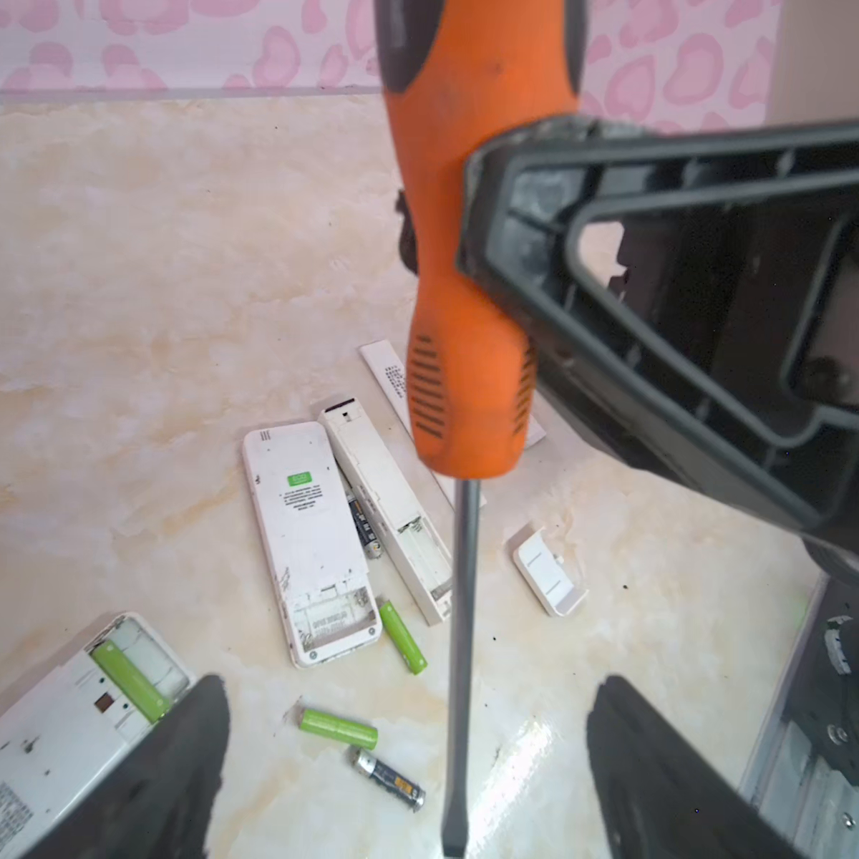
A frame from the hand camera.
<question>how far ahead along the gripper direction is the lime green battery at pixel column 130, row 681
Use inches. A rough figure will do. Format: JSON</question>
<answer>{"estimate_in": 4}</answer>
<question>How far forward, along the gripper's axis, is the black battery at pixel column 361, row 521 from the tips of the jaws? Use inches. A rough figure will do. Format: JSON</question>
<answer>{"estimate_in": 8}</answer>
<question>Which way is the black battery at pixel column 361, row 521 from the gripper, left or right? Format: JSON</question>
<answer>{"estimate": "left"}</answer>
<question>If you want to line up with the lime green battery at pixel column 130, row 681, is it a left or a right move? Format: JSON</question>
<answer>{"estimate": "left"}</answer>
